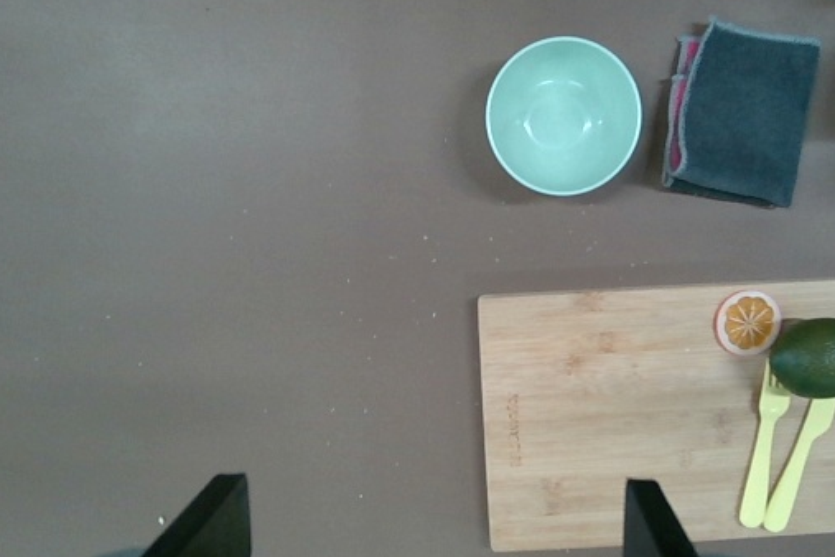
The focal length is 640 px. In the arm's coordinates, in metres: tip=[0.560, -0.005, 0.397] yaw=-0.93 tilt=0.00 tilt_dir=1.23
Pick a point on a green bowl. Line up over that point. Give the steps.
Green bowl: pixel (564, 117)
Where the gripper would land: (469, 278)
Error right in the picture ~ 0.080 m
Error up in the picture ~ 0.136 m
Picture right, in the arm's axes = (cos(yaw), sin(yaw)) = (cos(-0.93), sin(-0.93)) = (0.598, -0.802)
Picture up, in the arm's axes = (-sin(yaw), cos(yaw)) = (0.802, 0.598)
Move = error right * picture right + error up * picture up = 0.080 * (0.598, -0.802) + 0.136 * (0.802, 0.598) = (0.157, 0.017) m
Target = tip + move = (0.560, -0.005) + (0.157, 0.017) = (0.717, 0.012) m
Length of the move = sqrt(0.157**2 + 0.017**2) = 0.158 m
Lined up before the move (within 0.02 m)? 0.158 >= 0.02, so no
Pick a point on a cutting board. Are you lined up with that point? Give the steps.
Cutting board: pixel (610, 386)
Where the gripper would land: (469, 278)
Error right in the picture ~ 0.122 m
Error up in the picture ~ -0.094 m
Picture right, in the arm's axes = (cos(yaw), sin(yaw)) = (cos(-0.93), sin(-0.93)) = (0.598, -0.802)
Picture up, in the arm's axes = (-sin(yaw), cos(yaw)) = (0.802, 0.598)
Move = error right * picture right + error up * picture up = 0.122 * (0.598, -0.802) + (-0.094) * (0.802, 0.598) = (-0.002, -0.154) m
Target = tip + move = (0.560, -0.005) + (-0.002, -0.154) = (0.558, -0.159) m
Length of the move = sqrt((-0.002)**2 + (-0.154)**2) = 0.154 m
Lined up (within 0.02 m)? 0.154 >= 0.02, so no
